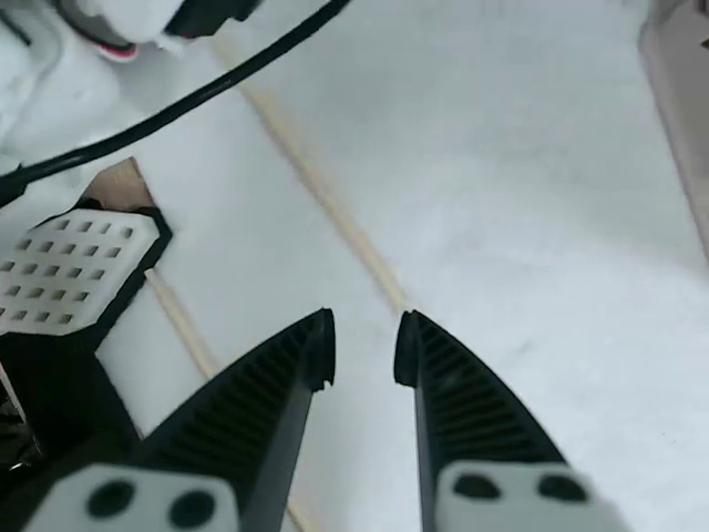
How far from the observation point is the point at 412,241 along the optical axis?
0.735 ft

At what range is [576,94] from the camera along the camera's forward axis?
228mm

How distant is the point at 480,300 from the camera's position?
0.226m

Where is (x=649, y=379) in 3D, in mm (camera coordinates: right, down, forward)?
(130, 52, 230)

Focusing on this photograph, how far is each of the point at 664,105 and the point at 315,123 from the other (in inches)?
6.27

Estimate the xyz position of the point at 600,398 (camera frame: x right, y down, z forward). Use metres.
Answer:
(0.107, 0.060, 0.229)

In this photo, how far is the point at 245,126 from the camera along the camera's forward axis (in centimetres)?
22.0

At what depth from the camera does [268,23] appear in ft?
0.724

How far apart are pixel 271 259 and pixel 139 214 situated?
57 mm

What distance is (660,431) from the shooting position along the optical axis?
23.0 centimetres

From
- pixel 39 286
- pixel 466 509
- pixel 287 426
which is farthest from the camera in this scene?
pixel 39 286

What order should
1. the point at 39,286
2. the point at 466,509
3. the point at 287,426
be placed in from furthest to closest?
1. the point at 39,286
2. the point at 287,426
3. the point at 466,509

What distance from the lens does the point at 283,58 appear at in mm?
221

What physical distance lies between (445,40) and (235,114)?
3.92 inches

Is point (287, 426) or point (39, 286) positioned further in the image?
point (39, 286)

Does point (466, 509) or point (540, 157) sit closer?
point (466, 509)

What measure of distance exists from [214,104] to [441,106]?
0.329 feet

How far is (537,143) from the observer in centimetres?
22.7

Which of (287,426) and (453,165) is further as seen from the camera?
(453,165)

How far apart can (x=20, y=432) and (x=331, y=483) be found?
134 mm

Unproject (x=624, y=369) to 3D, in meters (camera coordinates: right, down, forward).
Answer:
(0.118, 0.047, 0.229)

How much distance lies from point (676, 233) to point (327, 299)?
163 mm

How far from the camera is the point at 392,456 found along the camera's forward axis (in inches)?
8.80
